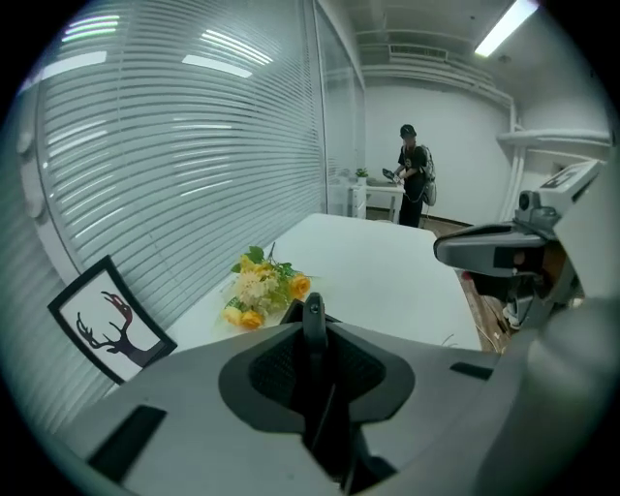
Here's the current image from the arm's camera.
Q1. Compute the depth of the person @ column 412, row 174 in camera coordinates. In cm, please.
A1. roughly 135.0 centimetres

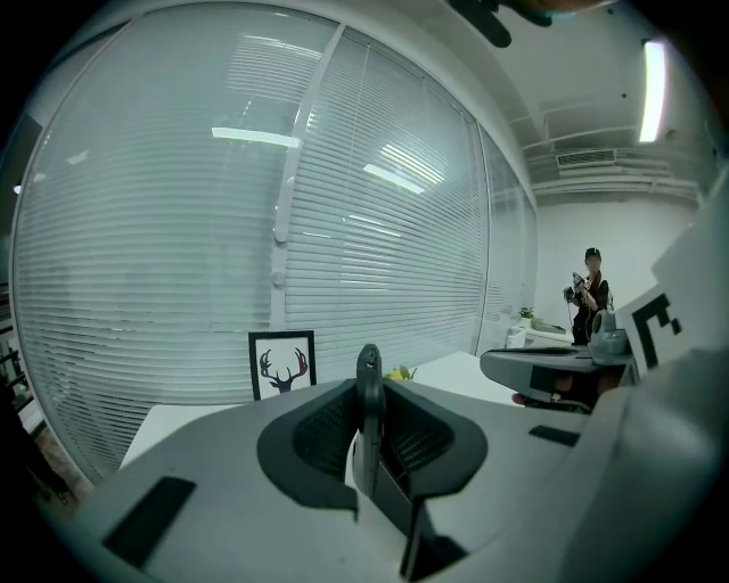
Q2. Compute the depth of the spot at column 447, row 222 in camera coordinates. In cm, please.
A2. roughly 69.1 centimetres

